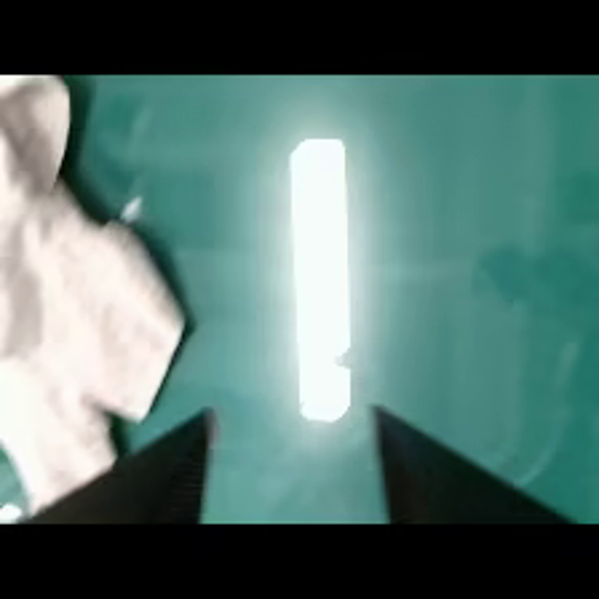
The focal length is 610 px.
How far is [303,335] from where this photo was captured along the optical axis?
0.345 metres

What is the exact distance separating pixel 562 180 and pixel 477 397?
0.365 feet

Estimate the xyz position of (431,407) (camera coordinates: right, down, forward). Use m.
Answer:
(0.091, 0.040, 0.326)

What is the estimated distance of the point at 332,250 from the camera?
1.083ft

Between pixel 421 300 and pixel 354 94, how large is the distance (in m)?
0.111

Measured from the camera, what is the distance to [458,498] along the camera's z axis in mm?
111

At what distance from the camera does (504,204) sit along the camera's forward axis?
293 millimetres

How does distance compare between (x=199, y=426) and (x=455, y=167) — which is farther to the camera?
(x=455, y=167)

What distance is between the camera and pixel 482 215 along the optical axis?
0.977 feet

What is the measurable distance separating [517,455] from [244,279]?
6.80 inches

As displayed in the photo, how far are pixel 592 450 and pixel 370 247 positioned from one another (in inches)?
5.75

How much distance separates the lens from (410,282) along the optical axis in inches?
12.46

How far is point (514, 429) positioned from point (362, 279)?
0.355ft

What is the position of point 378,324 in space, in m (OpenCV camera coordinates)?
(0.063, -0.004, 0.327)

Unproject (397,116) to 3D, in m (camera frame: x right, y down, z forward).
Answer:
(0.069, -0.108, 0.307)

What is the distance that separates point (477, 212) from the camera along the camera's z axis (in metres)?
0.299

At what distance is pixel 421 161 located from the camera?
305 millimetres

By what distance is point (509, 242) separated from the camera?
0.295 m

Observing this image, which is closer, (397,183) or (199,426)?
(199,426)

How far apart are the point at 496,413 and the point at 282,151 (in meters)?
0.177

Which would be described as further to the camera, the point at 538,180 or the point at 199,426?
the point at 538,180
